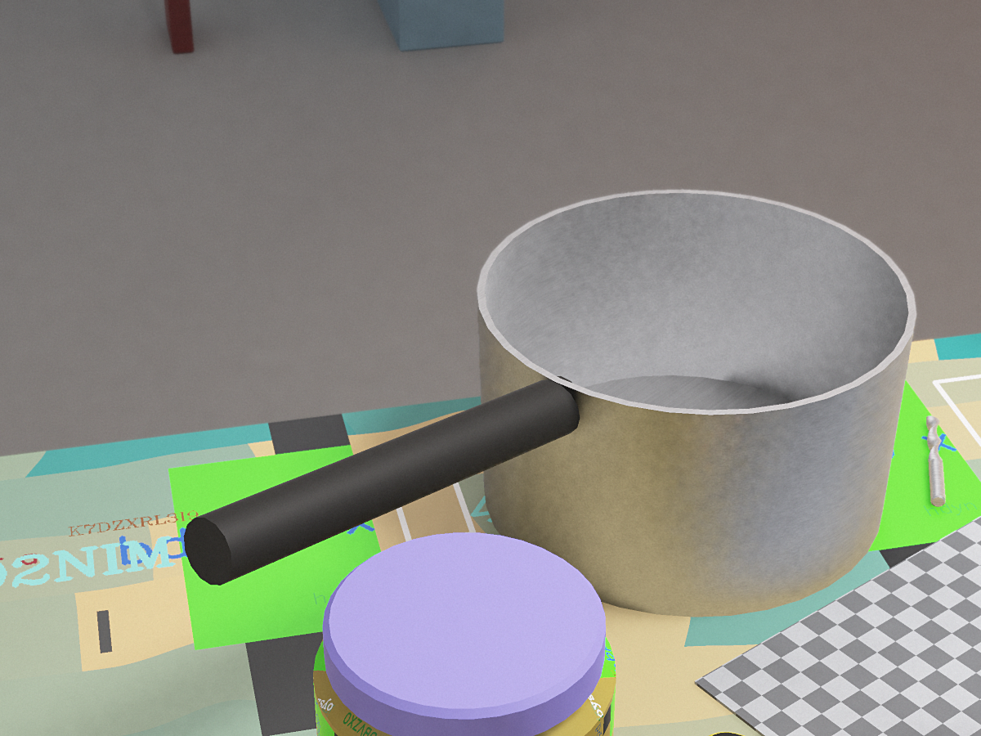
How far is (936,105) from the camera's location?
2948 millimetres

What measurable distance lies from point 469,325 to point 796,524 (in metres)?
1.702

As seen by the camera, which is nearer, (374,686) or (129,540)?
(374,686)

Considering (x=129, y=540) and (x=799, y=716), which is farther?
(x=129, y=540)

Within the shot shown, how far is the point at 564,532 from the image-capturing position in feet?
2.432

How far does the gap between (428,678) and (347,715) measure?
0.095 ft

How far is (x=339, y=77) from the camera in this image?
119.49 inches

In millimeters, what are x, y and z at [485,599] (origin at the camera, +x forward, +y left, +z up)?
(572, 2, -68)

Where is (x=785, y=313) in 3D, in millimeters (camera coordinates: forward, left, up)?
(840, -127, 23)

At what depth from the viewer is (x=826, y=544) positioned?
0.741 metres

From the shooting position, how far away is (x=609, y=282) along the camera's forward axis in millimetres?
844

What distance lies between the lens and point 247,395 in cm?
228.9

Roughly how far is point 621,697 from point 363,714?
0.588ft

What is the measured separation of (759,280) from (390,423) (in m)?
0.171

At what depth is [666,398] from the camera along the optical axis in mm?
859

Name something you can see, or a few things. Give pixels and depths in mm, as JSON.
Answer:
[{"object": "pot", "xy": [637, 468], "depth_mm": 707}]

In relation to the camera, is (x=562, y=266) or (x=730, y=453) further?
(x=562, y=266)

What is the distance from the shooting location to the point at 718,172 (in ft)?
9.067
